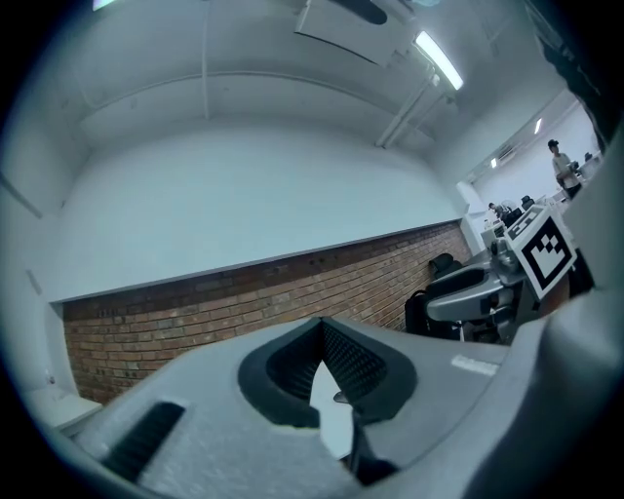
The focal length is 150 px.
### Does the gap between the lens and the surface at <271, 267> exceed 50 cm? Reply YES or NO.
YES

